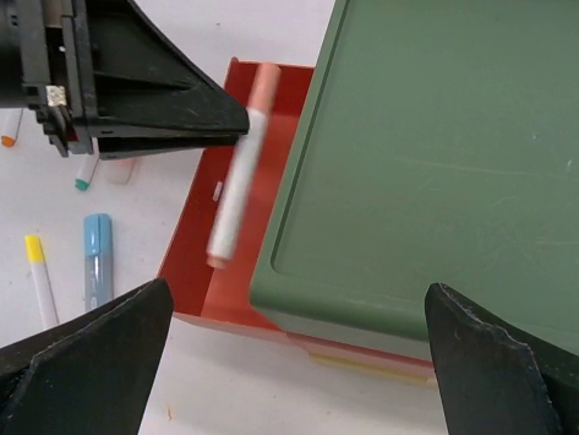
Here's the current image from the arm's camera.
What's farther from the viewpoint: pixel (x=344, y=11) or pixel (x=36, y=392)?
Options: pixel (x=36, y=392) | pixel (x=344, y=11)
pixel (x=344, y=11)
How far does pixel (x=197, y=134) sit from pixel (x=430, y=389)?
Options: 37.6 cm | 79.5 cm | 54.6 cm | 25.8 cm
25.8 cm
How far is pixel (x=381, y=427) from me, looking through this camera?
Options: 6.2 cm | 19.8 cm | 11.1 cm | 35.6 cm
35.6 cm
